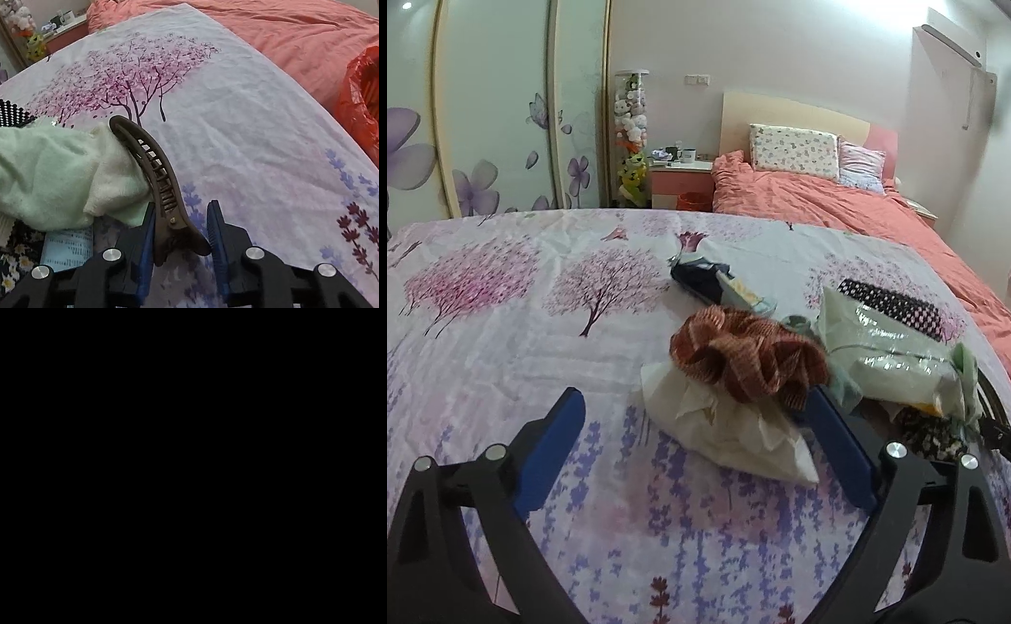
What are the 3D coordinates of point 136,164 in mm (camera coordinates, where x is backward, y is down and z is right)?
(-135, 6, -30)

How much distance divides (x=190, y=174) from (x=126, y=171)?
1.56 inches

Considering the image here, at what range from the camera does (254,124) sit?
16.1 cm

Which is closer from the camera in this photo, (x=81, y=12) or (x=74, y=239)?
(x=74, y=239)

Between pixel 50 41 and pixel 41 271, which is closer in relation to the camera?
pixel 41 271

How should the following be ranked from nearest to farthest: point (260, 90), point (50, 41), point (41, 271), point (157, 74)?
1. point (41, 271)
2. point (260, 90)
3. point (157, 74)
4. point (50, 41)

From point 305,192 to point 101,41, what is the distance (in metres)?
0.36

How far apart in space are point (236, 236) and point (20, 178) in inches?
4.18

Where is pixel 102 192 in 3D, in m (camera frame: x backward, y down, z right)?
(-0.119, 0.021, -0.045)

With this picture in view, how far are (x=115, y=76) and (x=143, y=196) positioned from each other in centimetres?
16.7

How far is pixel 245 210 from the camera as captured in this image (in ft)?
0.41

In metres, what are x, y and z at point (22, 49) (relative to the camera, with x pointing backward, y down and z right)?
(-1.670, -0.968, -1.549)

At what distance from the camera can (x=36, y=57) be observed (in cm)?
170.4

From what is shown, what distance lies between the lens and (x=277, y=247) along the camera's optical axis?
0.354ft

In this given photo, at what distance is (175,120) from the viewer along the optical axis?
0.590 ft

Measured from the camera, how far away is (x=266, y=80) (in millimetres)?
188

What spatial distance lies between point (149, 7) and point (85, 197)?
146.3 cm

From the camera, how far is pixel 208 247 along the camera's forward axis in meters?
0.10

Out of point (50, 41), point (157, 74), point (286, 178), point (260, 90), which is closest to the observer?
point (286, 178)

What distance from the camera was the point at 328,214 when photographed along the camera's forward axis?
0.364 ft

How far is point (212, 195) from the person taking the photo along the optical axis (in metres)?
0.13

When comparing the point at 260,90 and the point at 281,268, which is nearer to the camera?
the point at 281,268

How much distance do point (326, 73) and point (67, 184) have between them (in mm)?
677
